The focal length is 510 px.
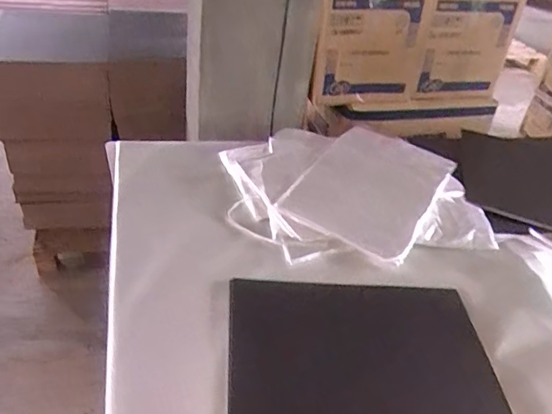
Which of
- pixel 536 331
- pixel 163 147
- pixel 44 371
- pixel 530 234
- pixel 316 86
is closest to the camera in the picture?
pixel 536 331

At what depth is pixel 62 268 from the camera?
1708 millimetres

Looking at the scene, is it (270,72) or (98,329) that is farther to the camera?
(98,329)

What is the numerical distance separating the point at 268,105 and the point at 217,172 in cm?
26.2

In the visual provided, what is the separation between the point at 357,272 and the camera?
0.838 m

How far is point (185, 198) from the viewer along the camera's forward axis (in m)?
1.052

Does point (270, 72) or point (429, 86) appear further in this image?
point (429, 86)

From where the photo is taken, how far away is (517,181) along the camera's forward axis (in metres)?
1.237

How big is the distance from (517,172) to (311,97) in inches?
20.79

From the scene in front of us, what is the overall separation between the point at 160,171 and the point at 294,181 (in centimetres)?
30.1

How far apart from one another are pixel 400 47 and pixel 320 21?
18.9 cm

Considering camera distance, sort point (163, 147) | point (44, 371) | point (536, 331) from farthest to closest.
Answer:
point (44, 371) → point (163, 147) → point (536, 331)

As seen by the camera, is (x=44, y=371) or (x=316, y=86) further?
(x=44, y=371)

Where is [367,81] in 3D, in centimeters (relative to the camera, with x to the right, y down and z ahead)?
(20.9, -28.6, 117.1)

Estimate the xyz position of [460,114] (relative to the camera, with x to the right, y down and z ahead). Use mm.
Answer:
(462, -231, 1286)

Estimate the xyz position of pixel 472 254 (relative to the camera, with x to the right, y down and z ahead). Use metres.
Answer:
(0.343, 0.083, 0.897)

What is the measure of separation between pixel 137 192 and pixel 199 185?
19.3 centimetres

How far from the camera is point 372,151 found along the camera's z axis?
1.023 m

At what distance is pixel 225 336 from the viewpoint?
2.454 feet

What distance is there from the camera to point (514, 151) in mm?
1218

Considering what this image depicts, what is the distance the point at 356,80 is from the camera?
3.839ft

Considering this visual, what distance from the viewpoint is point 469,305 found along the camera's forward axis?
0.802 metres

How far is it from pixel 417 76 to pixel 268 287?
68.2 centimetres
